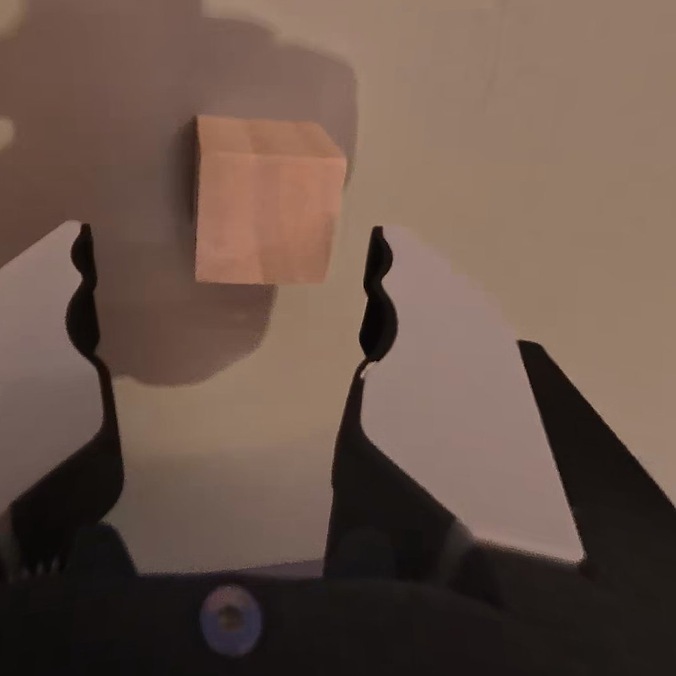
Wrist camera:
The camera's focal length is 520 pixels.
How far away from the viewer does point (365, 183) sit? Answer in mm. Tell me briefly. Relative to the camera, point (365, 183) sits at a depth of 181 millimeters.
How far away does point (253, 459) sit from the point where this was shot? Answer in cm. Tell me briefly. In camera coordinates, point (253, 459) has a depth of 25.4 centimeters.
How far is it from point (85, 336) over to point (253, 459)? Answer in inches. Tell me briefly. Between point (85, 336) and point (253, 459), the distance is 6.7 inches.
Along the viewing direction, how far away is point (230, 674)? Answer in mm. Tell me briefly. The range from the camera to point (230, 674) is 49 millimeters.
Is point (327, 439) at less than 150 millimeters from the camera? No.
